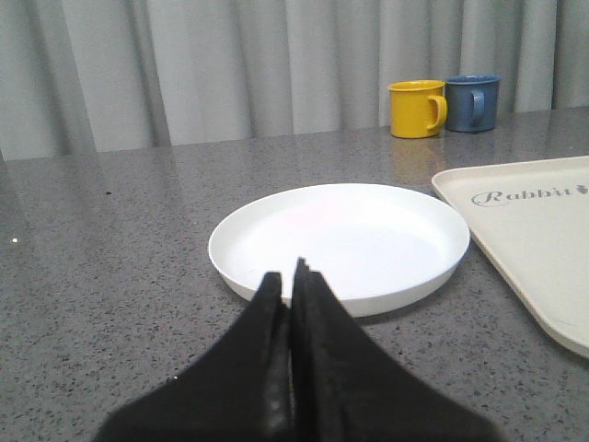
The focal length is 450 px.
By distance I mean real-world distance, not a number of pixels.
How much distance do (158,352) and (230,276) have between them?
0.071 metres

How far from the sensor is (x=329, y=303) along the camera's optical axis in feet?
0.321

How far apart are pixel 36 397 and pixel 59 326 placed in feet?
0.205

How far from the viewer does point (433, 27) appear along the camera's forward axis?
2.244 ft

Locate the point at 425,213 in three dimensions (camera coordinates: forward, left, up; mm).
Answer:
(363, -105, -10)

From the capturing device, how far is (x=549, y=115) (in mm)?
667

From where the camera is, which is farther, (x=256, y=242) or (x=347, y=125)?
(x=347, y=125)

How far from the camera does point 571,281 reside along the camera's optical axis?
269 mm

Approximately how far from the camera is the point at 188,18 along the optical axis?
2.145 feet

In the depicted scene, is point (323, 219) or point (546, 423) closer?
point (546, 423)

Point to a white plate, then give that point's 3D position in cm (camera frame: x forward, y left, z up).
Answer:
[340,242], at (35.2, -3.6, -3.3)

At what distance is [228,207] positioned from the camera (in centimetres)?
45.0

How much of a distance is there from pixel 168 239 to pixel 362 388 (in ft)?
1.130

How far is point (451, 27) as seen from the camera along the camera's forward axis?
68.3 cm

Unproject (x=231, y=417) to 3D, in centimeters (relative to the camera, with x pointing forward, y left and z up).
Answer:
(5.7, 0.8, -2.7)

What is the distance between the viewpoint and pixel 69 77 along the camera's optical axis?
27.38 inches

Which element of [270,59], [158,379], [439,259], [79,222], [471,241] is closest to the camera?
[158,379]

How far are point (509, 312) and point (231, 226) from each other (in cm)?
20.8
